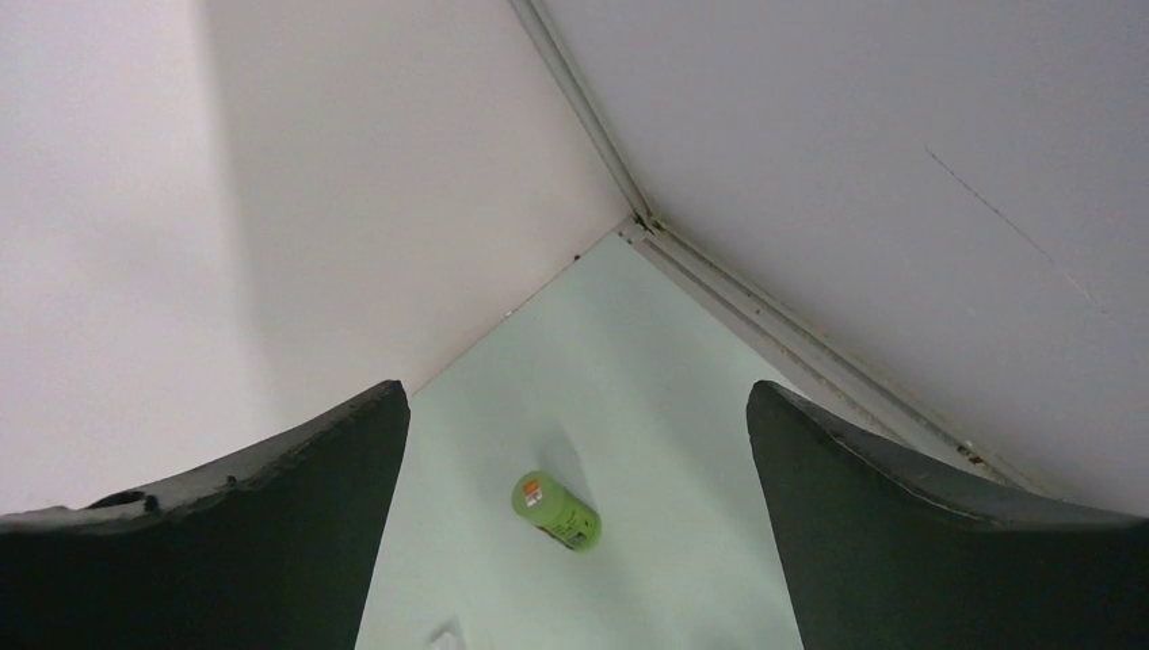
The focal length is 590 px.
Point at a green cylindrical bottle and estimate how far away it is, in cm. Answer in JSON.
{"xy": [544, 501], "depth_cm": 57.1}
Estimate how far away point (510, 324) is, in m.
0.947
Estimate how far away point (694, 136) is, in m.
0.611
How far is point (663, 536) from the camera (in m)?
0.603
